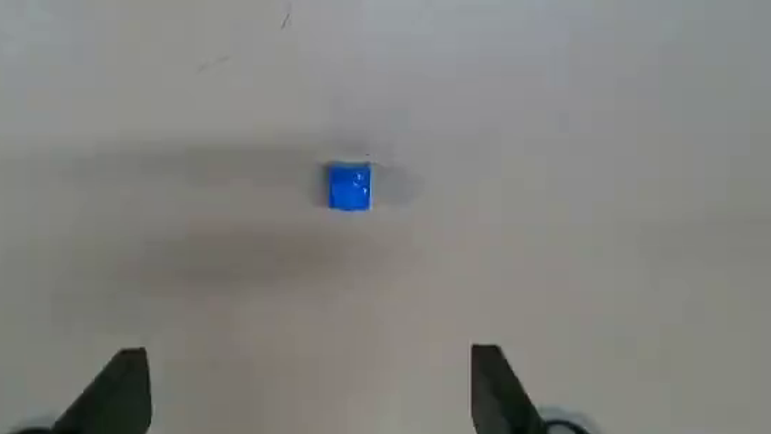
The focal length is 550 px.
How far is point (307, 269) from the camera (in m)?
0.458
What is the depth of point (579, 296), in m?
0.458
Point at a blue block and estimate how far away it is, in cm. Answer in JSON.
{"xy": [348, 177], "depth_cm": 41.6}
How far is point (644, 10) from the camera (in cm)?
42.3
